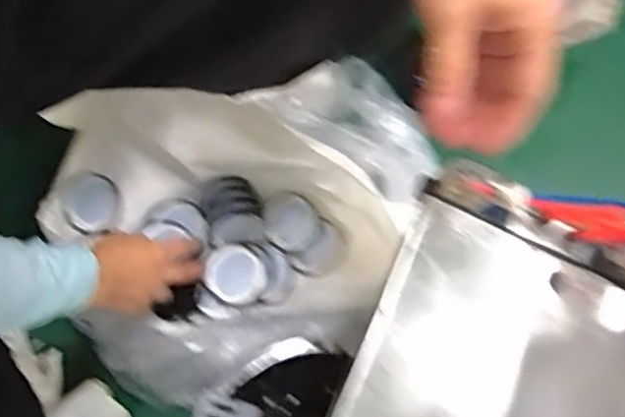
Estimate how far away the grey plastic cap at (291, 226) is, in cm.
69.7
